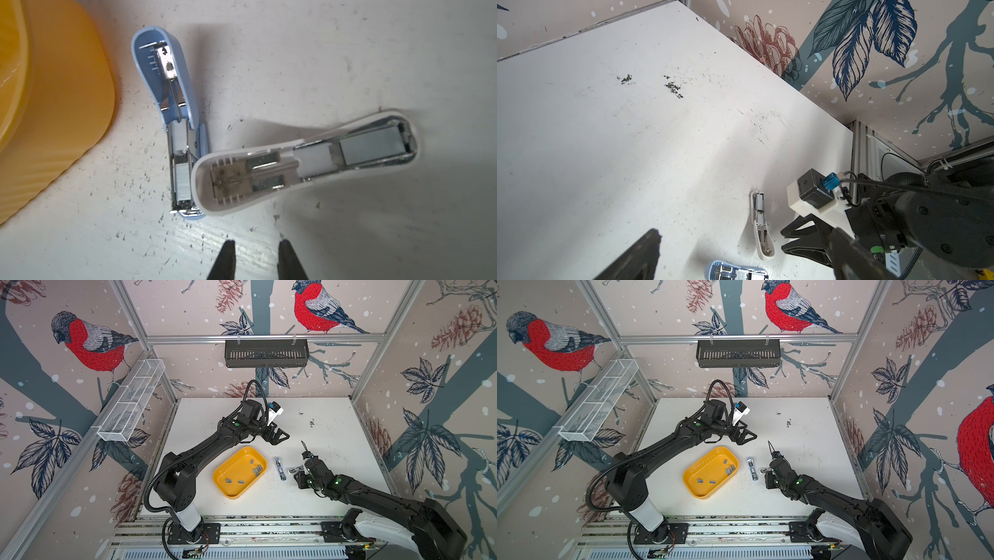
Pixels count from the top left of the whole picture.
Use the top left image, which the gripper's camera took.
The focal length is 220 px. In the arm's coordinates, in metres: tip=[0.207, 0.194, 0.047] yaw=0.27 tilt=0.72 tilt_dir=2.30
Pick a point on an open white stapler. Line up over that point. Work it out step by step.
Open white stapler: at (309, 158)
Going straight down, the gripper lands at: (275, 229)
Gap right in the image ≈ 0.022 m
Gap up in the image ≈ 0.038 m
Image right, in the arm's axes = (cos(yaw), sin(yaw)) = (cos(0.27), sin(0.27)) = (0.964, 0.267)
Image up, in the arm's axes = (-sin(yaw), cos(yaw)) = (-0.267, 0.964)
Move = gap right × image right + gap up × image up = 0.022 × (0.964, 0.267) + 0.038 × (-0.267, 0.964) = (0.011, 0.043) m
Target = tip + move = (0.207, 0.194) + (0.011, 0.043) = (0.218, 0.237) m
Length of the move = √(0.011² + 0.043²) = 0.044 m
Lined up before the move (within 0.02 m)? 0.044 ≥ 0.02, so no
